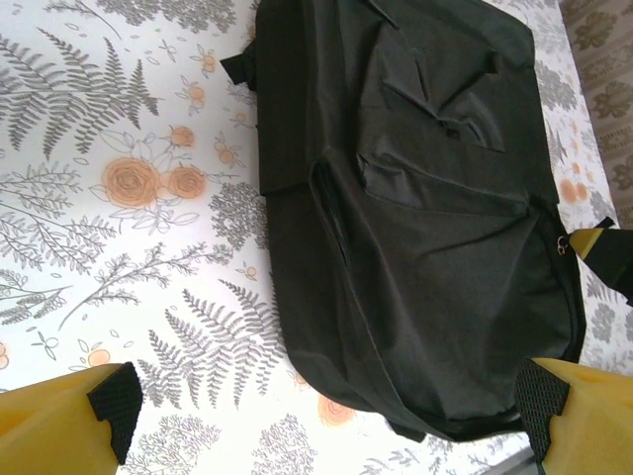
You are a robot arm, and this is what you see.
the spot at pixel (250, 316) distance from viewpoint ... 31.9 centimeters.
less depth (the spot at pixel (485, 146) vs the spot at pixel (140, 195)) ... The spot at pixel (140, 195).
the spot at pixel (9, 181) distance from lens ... 25.7 centimeters.
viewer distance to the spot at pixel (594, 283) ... 58.0 centimeters.
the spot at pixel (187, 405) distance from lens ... 28.2 centimeters.
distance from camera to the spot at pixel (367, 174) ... 25.8 centimeters.
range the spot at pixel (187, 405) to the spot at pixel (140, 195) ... 16.2 centimeters.
